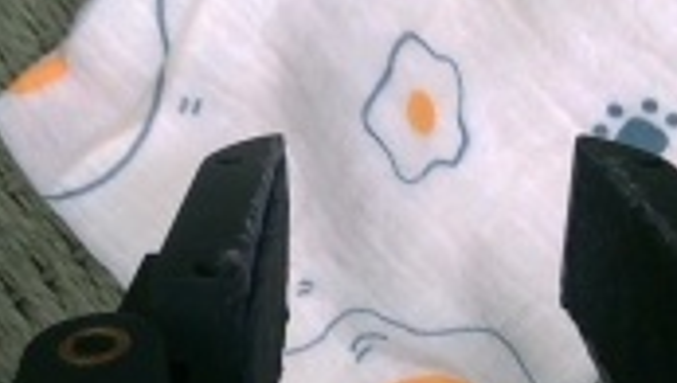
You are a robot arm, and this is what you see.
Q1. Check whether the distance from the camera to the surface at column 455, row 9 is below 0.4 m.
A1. Yes.

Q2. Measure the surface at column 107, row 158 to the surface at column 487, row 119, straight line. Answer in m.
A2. 0.089 m.

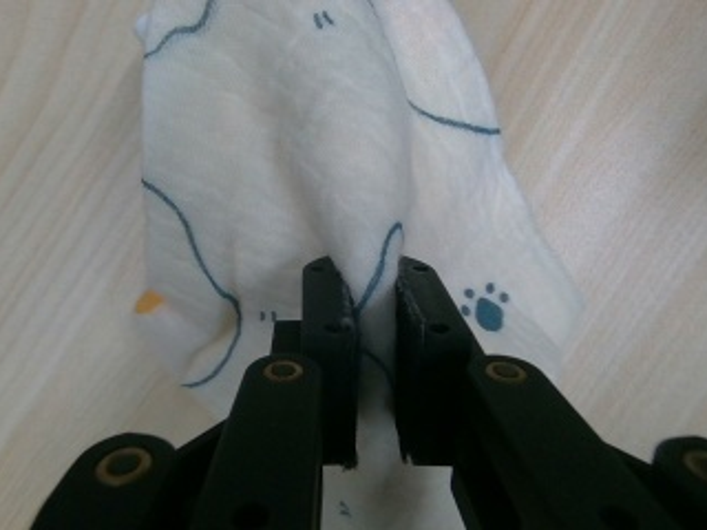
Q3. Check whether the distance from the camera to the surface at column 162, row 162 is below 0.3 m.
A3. Yes.

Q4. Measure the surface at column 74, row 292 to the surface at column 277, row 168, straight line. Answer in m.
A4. 0.097 m.

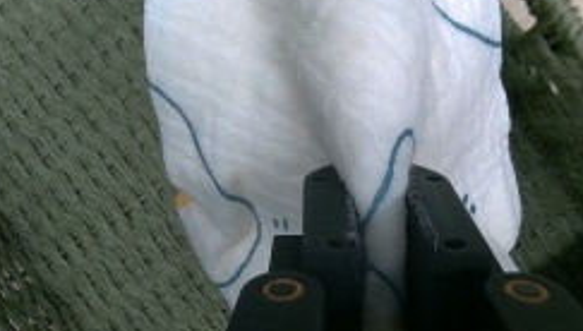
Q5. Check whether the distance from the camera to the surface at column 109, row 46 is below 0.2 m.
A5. No.

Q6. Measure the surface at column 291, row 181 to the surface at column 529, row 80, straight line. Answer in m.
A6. 0.128 m.

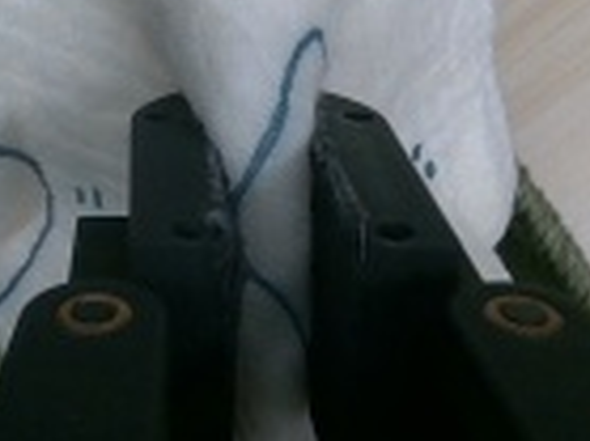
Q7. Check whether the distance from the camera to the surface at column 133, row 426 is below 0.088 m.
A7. Yes.

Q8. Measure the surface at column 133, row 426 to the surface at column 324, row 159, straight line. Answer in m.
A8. 0.038 m.

